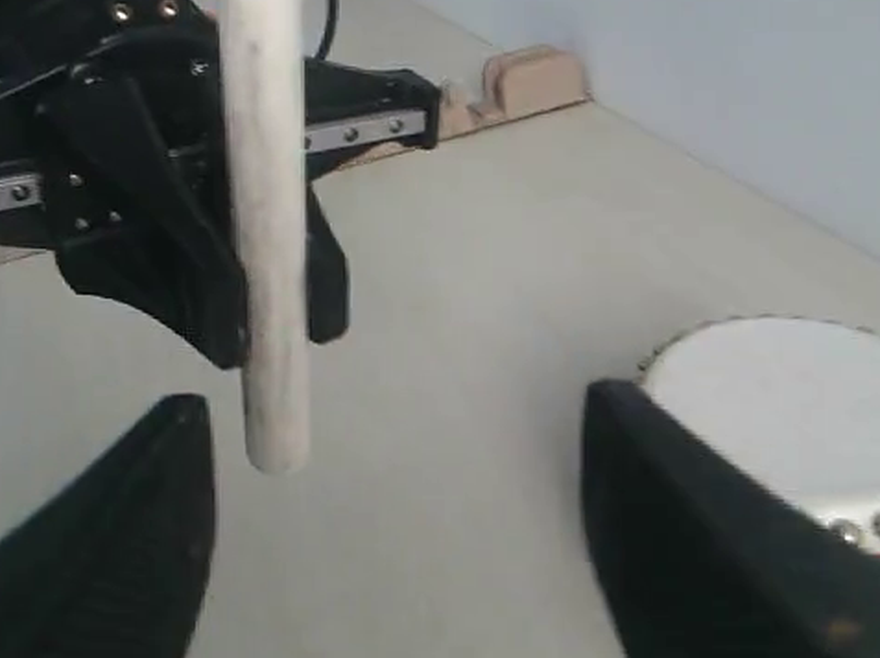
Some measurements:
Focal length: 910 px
is the drum left of the jaws
True or false? False.
Report the distance the drum lies ahead of the fingertips along the gripper's heading. Answer in mm. Tell me briefly. About 167 millimetres, forward only.
